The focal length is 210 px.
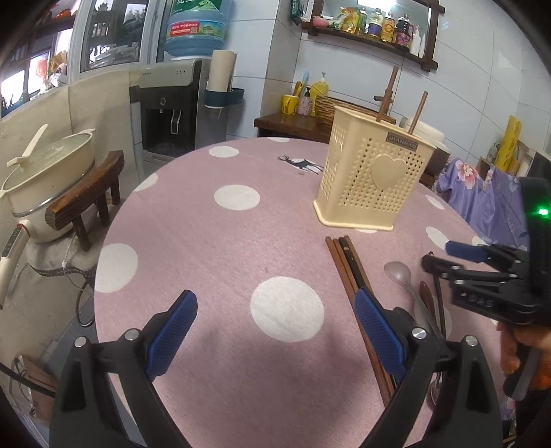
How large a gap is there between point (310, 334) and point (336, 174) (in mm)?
185

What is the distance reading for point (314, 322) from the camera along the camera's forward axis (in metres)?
0.178

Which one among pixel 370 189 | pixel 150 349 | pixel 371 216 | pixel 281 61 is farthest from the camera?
pixel 281 61

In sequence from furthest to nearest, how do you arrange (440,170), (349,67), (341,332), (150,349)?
1. (349,67)
2. (440,170)
3. (341,332)
4. (150,349)

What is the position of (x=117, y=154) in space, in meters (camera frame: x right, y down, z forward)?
(-0.363, -0.177, 0.357)

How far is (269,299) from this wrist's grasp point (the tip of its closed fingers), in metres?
0.067

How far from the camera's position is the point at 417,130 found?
584mm

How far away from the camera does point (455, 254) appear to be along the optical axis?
0.186m

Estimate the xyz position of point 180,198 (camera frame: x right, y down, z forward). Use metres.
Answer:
(-0.142, -0.050, 0.291)

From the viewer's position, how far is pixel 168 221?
0.250m

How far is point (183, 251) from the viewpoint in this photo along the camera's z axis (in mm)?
217

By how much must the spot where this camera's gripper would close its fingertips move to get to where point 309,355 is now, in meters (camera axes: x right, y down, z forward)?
(0.028, 0.068, 0.022)

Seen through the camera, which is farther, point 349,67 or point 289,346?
point 349,67

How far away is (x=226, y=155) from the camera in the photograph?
432 millimetres

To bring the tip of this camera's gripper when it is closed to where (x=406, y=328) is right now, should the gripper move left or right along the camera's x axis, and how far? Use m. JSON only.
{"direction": "right", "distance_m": 0.055}

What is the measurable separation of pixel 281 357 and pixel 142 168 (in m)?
1.060

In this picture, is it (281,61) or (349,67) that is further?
(349,67)

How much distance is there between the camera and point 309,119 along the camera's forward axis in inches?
37.04

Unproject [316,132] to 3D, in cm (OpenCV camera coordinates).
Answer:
(15.9, -38.9, 75.4)

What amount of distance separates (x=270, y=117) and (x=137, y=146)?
0.643 metres

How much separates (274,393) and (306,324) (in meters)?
0.069

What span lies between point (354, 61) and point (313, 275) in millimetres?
1225

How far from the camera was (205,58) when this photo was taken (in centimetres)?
57.5

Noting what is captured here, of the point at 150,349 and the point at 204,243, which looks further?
the point at 204,243

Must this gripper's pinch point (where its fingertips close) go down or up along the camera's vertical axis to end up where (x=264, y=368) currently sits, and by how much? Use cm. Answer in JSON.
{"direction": "down", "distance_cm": 7.2}

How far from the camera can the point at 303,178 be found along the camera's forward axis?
1.306 ft

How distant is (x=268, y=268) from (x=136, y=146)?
960mm
